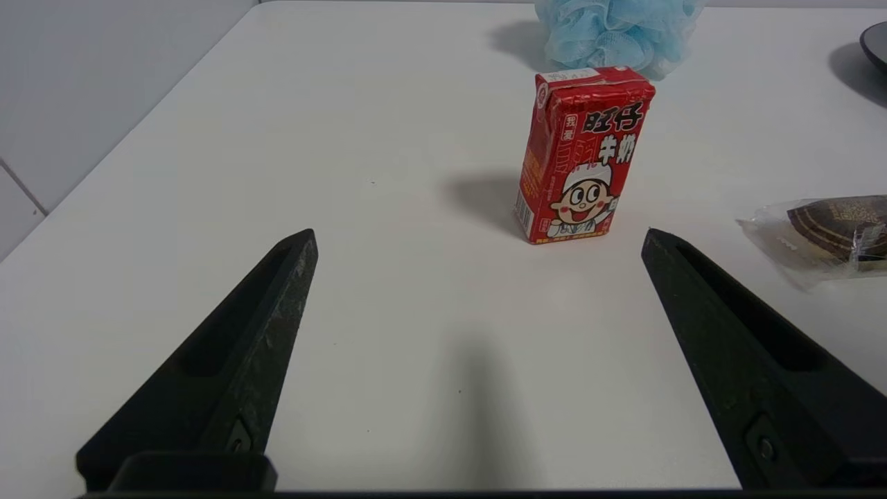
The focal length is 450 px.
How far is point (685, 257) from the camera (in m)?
0.105
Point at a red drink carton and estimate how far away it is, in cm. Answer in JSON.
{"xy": [592, 101], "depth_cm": 19.3}
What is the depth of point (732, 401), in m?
0.084
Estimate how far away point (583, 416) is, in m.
0.182
